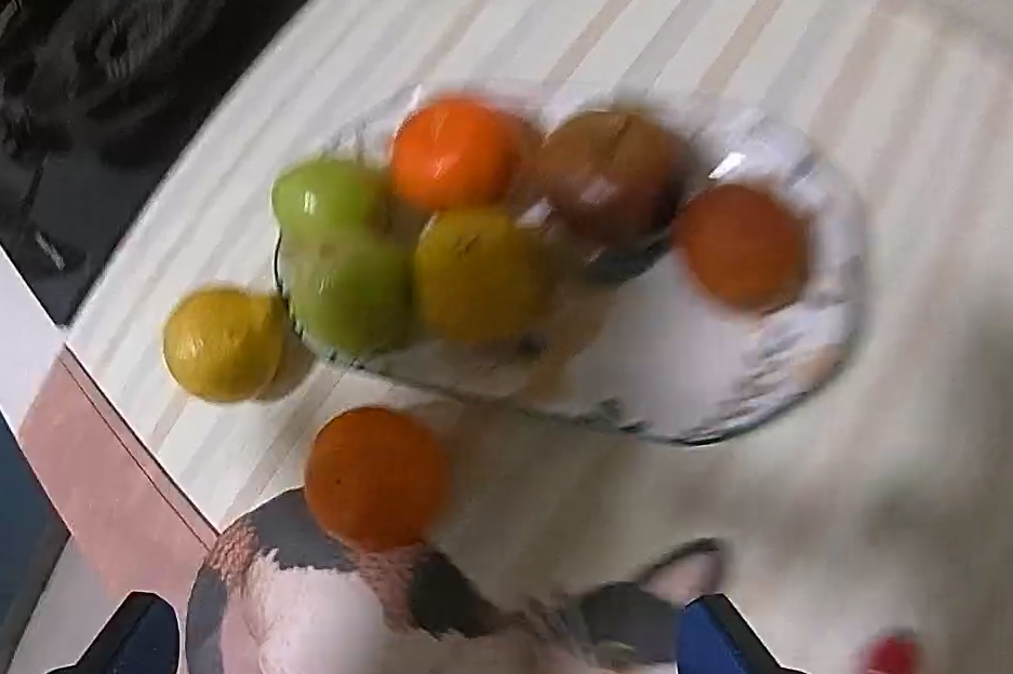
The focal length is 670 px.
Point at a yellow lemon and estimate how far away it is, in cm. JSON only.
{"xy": [222, 333], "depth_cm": 30.8}
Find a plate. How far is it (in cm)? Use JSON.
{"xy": [648, 358], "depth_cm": 27.1}
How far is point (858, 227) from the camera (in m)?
0.251
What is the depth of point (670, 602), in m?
0.252
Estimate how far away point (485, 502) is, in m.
0.294
